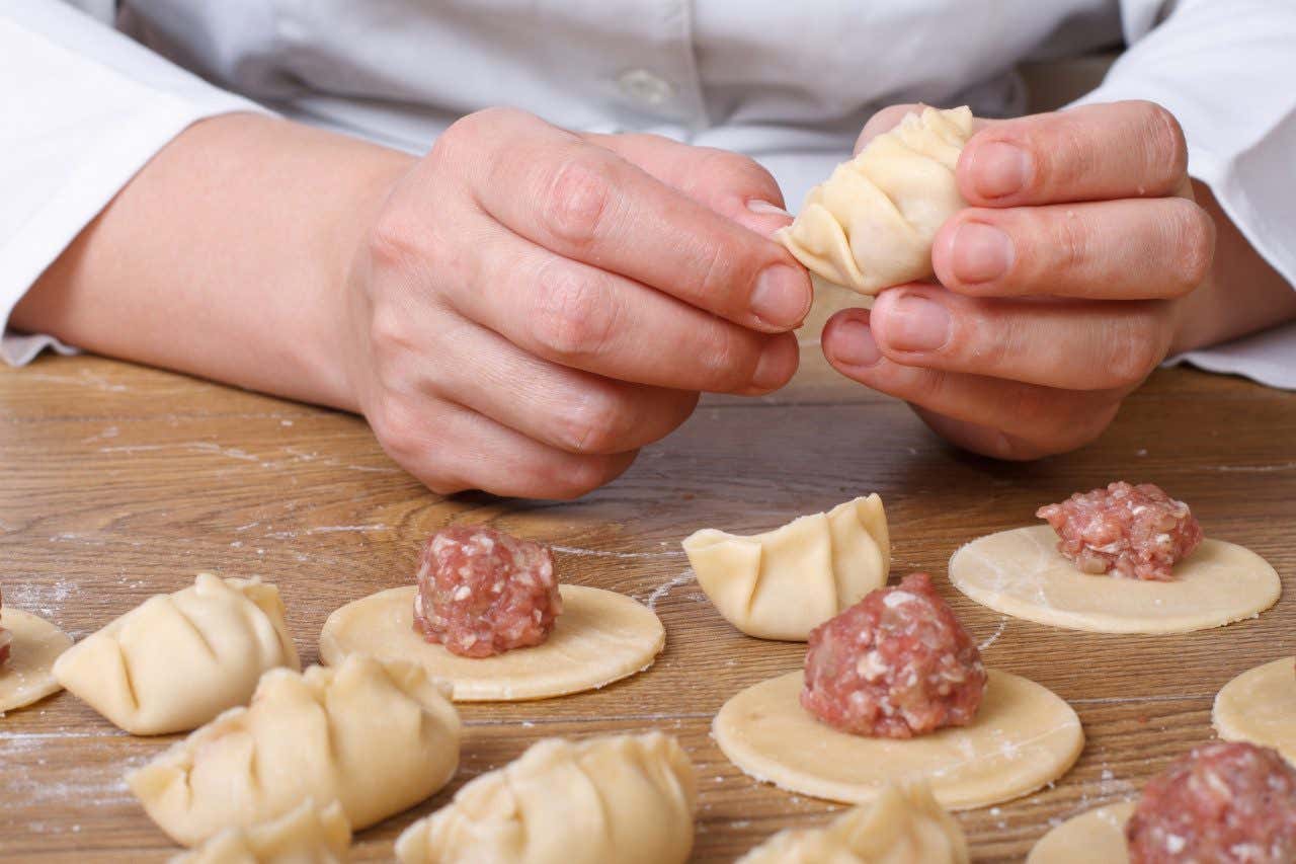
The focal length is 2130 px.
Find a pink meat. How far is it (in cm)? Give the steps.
Position in the image: (894, 664)
Endpoints: (805, 676), (980, 654)
Apparent size = √((980 − 805)² + (676 − 654)²) = 176 px
Physical size ≈ 3.8 cm
Distance from the camera = focal length × physical size / apparent size = 2130 × 3.8 / 176 = 46.0 cm
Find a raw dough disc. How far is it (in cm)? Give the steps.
Position in the image: (940, 758)
Endpoints: (717, 742), (1082, 748)
Apparent size = √((1082 − 717)² + (748 − 742)²) = 365 px
Physical size ≈ 7.8 cm
Distance from the camera = focal length × physical size / apparent size = 2130 × 7.8 / 365 = 45.5 cm
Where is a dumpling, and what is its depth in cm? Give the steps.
Position in the image: (308, 752)
Endpoints: (137, 795), (455, 712)
Apparent size = √((455 − 137)² + (795 − 712)²) = 329 px
Physical size ≈ 6.8 cm
Distance from the camera = focal length × physical size / apparent size = 2130 × 6.8 / 329 = 44.0 cm
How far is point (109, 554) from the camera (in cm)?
56.0
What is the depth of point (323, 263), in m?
0.649
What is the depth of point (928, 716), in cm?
45.8
